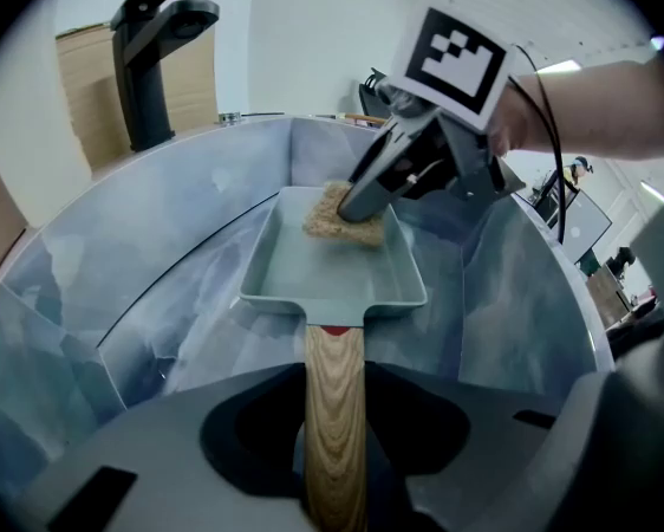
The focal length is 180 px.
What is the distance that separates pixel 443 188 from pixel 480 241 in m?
0.12

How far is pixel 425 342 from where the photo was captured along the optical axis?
15.4cm

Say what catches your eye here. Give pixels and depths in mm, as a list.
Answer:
- rectangular pan (305,279): 192 mm
- sink (175,227): 169 mm
- wooden handle (336,385): 90 mm

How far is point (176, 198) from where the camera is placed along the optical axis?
0.16 m

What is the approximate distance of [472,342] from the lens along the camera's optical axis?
14.0 centimetres

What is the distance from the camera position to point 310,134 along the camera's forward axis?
0.863ft

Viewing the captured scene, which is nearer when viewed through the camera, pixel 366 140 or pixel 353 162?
pixel 366 140

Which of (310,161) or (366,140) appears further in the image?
(310,161)

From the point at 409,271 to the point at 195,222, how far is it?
26.0 centimetres

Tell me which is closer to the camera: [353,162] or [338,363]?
[338,363]

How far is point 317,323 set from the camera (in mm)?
114

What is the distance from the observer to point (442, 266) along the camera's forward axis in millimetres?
228

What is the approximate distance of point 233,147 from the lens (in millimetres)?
192

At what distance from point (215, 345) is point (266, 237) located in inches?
4.94

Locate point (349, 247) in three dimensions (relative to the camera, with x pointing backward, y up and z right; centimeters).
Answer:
(-23.1, 2.4, 2.2)

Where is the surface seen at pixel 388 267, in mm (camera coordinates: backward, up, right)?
(-213, -2, 69)

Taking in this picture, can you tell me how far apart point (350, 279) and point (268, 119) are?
0.849 ft

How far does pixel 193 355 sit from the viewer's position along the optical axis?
4.87 inches
